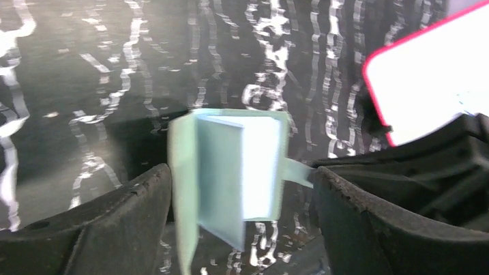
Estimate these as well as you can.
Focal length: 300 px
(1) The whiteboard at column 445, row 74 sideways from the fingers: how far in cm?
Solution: right by 25.6
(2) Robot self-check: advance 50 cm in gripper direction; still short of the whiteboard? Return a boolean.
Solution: False
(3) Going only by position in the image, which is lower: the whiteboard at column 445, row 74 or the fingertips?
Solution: The fingertips
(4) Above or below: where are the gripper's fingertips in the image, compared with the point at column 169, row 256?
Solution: Above
